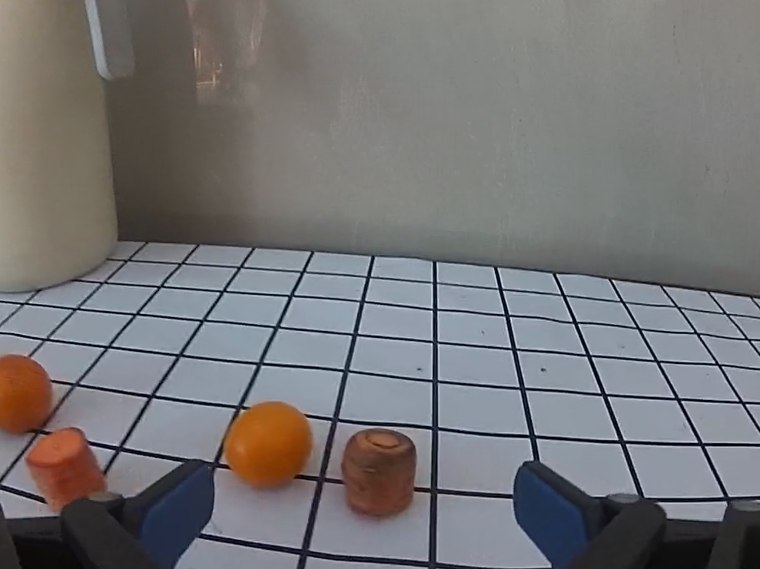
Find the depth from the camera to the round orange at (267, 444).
21.4 cm
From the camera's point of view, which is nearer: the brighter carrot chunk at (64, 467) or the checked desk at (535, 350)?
the brighter carrot chunk
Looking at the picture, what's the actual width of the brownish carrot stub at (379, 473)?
2.8 cm
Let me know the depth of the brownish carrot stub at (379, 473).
20.6 cm
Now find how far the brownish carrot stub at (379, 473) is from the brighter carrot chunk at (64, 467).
12.2 cm
